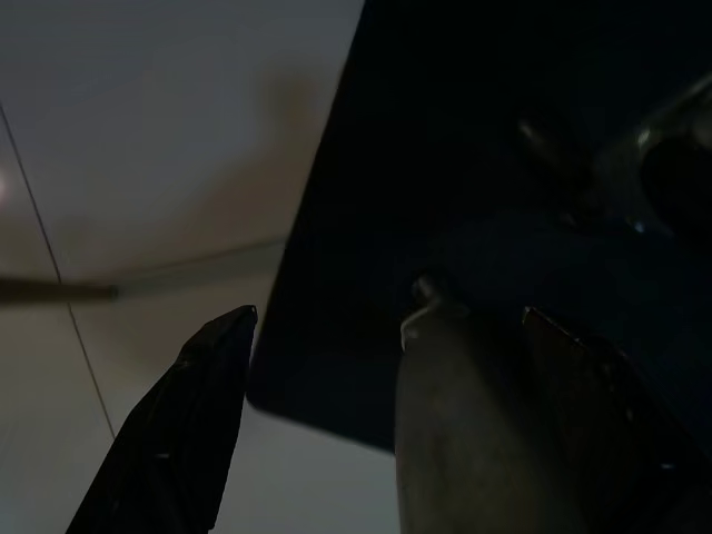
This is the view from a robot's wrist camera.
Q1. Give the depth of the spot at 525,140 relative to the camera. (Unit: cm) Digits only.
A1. 61.6

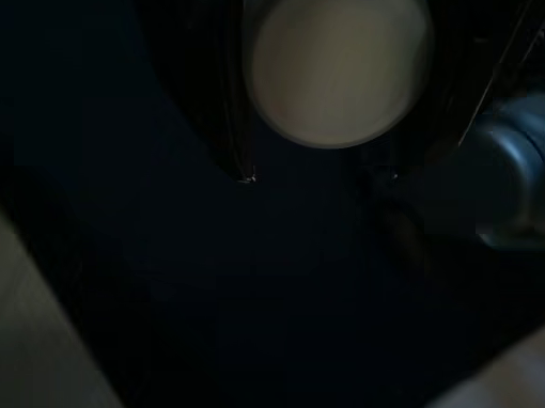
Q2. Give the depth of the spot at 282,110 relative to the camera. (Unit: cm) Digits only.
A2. 8.3

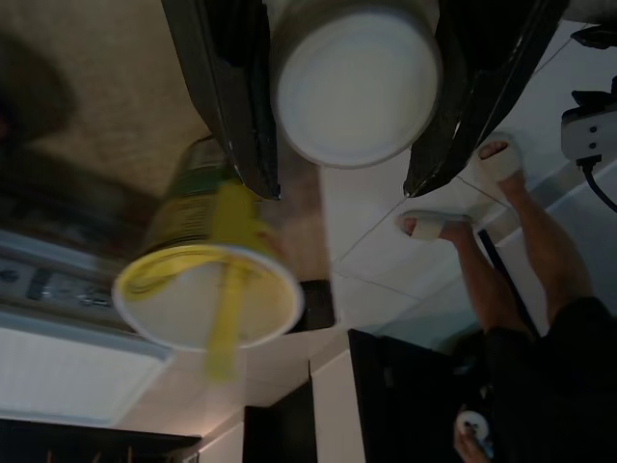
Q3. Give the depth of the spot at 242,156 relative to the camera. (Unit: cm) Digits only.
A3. 8.5

